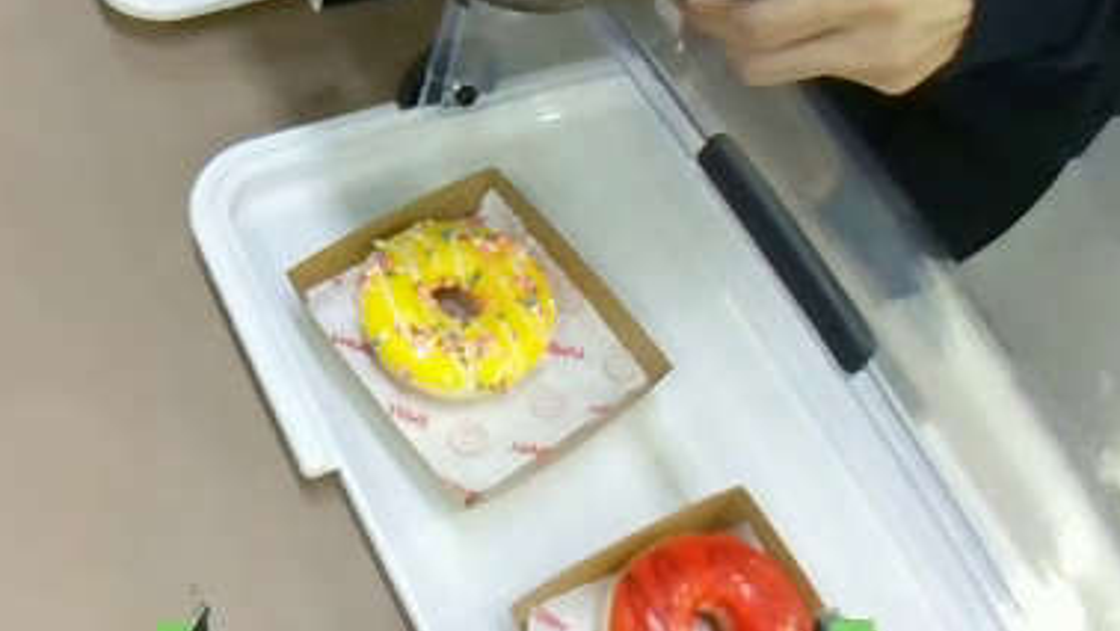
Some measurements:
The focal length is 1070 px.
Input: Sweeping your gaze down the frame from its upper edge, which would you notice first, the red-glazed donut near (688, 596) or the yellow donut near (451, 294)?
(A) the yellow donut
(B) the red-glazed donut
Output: A
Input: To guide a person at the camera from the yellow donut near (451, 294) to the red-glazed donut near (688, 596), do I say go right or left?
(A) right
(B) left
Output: A
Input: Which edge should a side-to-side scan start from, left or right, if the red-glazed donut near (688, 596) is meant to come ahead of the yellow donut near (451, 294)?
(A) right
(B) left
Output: A
